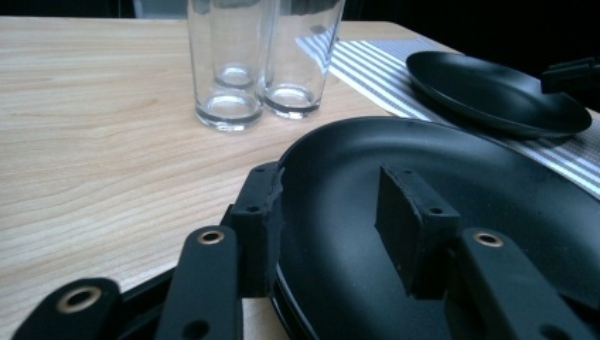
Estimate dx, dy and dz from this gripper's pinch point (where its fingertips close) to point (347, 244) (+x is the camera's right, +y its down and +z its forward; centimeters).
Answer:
(1.5, 3.2, 5.0)

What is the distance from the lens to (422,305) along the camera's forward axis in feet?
0.48

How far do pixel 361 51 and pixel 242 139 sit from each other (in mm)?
316

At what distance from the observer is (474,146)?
232 mm

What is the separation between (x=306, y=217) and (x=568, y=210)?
0.17 meters

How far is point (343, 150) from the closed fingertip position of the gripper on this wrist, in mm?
103

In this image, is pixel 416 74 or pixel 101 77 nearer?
pixel 101 77

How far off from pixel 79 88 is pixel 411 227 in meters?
0.30

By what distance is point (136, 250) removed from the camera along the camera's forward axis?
159mm

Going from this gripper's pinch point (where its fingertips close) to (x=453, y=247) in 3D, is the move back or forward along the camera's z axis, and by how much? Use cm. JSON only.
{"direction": "back", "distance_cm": 4.0}

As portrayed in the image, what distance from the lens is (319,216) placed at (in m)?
0.17

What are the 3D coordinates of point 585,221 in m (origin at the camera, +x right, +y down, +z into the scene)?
(0.175, 0.031, 0.188)

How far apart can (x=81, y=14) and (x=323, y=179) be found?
1.65 m

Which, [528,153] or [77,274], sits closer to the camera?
[77,274]

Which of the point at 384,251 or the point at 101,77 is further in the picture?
the point at 101,77

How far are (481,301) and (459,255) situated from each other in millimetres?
14

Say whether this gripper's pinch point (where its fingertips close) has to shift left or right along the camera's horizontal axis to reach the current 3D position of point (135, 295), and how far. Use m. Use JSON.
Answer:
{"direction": "left", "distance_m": 0.043}

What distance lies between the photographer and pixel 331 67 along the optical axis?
1.326ft

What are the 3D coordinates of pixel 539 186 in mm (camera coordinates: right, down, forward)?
(164, 10, 209)

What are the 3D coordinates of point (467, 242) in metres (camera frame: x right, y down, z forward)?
(0.037, 0.016, 0.068)

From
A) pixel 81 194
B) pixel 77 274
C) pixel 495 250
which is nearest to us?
pixel 495 250

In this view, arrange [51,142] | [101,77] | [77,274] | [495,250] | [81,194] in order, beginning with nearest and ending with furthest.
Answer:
[495,250] → [77,274] → [81,194] → [51,142] → [101,77]

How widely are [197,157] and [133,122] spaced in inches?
2.65

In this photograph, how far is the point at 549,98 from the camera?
0.39 metres

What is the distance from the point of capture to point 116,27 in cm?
39.0

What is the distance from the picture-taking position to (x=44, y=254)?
0.15m

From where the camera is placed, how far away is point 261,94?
0.819 ft
